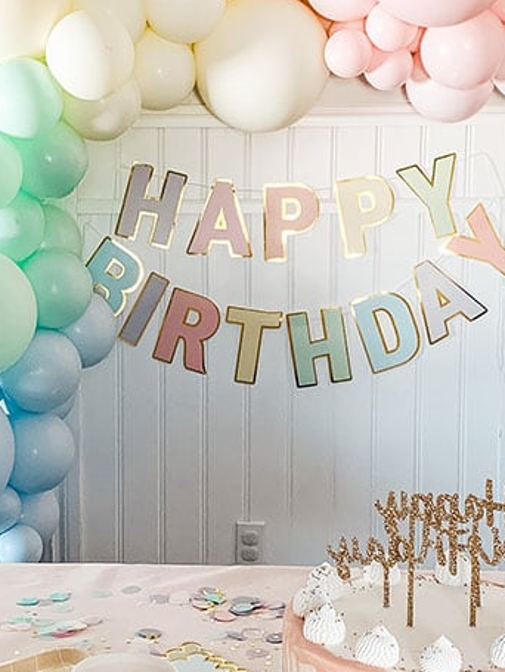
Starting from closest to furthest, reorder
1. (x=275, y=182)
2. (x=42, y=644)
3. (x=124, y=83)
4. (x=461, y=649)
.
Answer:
(x=461, y=649) → (x=42, y=644) → (x=124, y=83) → (x=275, y=182)

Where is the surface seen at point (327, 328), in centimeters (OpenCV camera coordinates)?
(18, -2, 312)

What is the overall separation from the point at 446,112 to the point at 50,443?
3.73 feet

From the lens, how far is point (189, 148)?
121 inches

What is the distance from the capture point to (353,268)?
3.10 m

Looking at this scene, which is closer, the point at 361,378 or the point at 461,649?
the point at 461,649

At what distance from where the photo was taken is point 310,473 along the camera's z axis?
318cm

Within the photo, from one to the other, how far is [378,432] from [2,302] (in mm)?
1138

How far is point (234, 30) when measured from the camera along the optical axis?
104 inches

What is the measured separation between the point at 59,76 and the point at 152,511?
1230 millimetres

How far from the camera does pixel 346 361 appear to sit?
3.13 m

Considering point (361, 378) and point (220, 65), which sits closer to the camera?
point (220, 65)

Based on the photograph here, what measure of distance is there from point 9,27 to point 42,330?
63cm

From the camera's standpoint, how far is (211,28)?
2.62 metres

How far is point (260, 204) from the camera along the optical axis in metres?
3.08

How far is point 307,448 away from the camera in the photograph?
10.4 feet

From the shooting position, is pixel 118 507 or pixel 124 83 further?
pixel 118 507

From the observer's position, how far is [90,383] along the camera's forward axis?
3.13 meters

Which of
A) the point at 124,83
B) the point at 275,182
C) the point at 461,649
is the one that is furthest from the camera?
the point at 275,182

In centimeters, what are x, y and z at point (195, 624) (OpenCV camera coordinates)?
(-8, 38, 171)

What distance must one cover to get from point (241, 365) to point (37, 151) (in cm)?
87

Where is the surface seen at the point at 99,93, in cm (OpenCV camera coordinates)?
(-30, -47, 241)

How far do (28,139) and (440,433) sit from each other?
1286 mm
